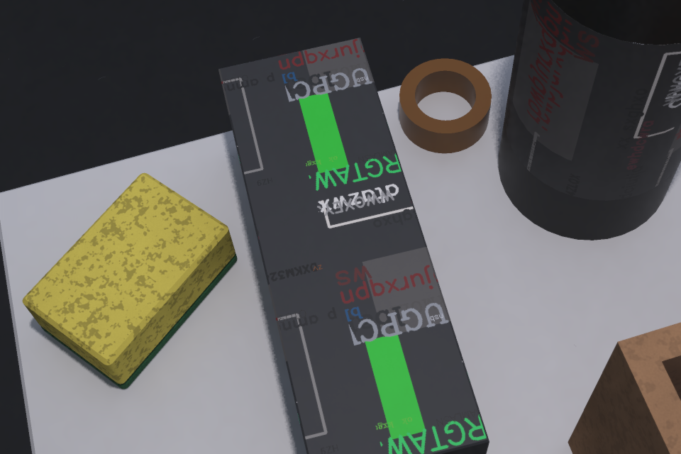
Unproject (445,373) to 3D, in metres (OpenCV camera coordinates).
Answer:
(0.042, 0.059, 0.414)

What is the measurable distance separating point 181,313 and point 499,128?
19.5 centimetres

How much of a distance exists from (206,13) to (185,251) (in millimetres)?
1021

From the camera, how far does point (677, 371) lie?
14.86 inches

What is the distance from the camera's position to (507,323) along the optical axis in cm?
49.9

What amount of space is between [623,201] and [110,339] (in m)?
0.25

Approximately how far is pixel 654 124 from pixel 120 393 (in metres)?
0.27

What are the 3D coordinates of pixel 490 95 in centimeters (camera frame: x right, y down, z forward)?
(7.9, -6.9, 54.0)

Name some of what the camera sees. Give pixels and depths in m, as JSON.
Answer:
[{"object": "sponge", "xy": [133, 279], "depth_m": 0.481}]

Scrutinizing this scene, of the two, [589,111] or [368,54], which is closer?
[589,111]

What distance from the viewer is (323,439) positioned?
40.3 cm

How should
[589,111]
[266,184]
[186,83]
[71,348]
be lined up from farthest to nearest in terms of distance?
[186,83], [71,348], [266,184], [589,111]

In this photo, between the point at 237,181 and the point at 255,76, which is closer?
the point at 255,76

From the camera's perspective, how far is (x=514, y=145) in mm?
494

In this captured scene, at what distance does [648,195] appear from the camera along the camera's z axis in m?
0.49

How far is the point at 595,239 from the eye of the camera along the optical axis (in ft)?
1.70

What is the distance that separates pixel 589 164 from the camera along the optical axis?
0.46 metres

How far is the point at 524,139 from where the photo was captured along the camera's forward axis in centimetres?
47.9
